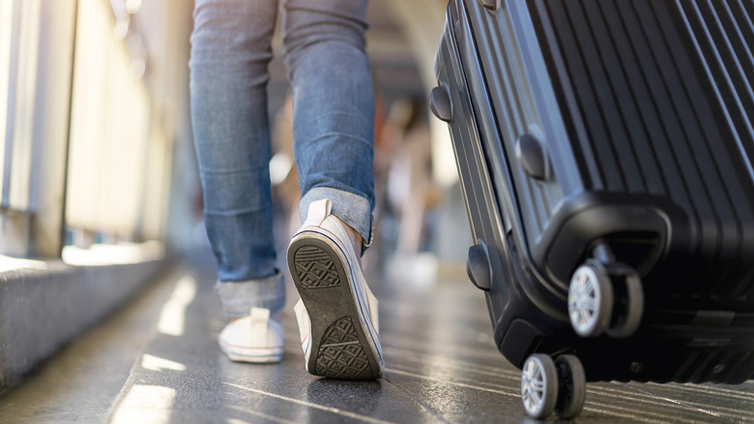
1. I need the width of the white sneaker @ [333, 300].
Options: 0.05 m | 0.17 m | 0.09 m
0.09 m
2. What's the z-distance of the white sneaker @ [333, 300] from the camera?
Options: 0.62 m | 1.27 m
1.27 m
